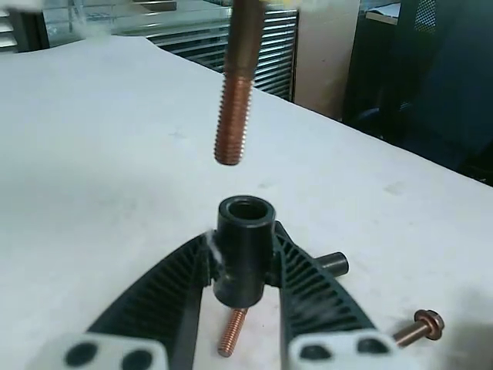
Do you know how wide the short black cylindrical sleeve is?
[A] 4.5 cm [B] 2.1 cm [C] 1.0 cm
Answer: [B]
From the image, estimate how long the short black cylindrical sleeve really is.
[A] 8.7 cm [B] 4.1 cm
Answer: [B]
